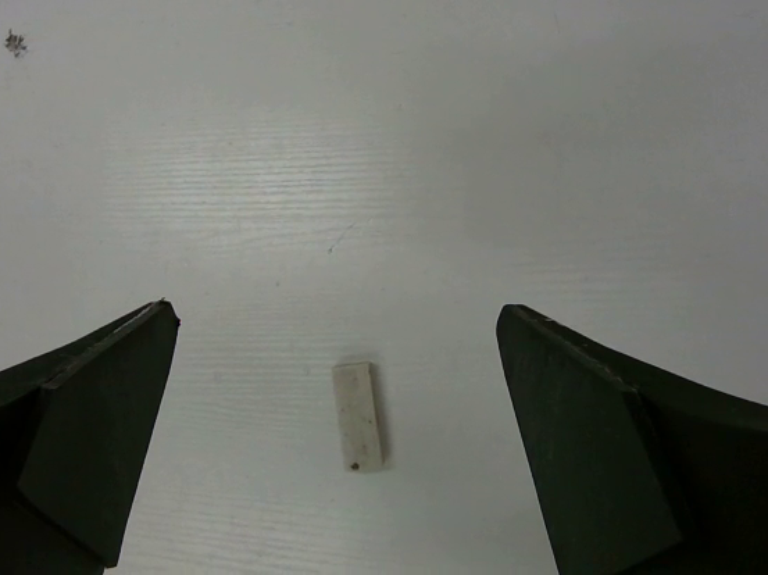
the small whitish eraser fingertip range ... 14.9cm.
